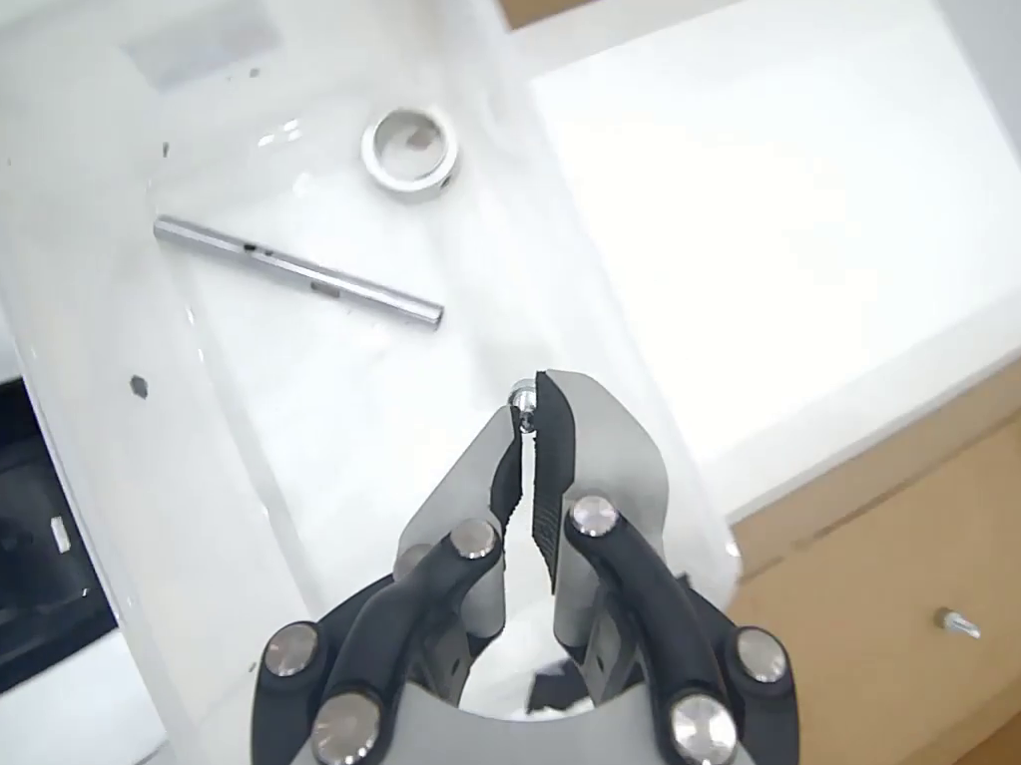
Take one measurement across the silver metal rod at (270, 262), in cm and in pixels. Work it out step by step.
True size ≈ 15.4 cm
Edges: (154, 224), (441, 319)
Size in pixels = √((441 − 154)² + (319 − 224)²) = 302 px
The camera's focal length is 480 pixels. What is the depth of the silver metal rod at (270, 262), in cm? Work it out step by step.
Distance from the camera = focal length × true size / size in pixels = 480 × 15.4 / 302 = 24.5 cm
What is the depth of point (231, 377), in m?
0.246
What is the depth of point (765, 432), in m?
0.266
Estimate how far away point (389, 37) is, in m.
0.246
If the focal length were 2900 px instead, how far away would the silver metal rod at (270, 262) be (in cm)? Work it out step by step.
Distance from the camera = focal length × true size / size in pixels = 2900 × 15.4 / 302 = 147.9 cm
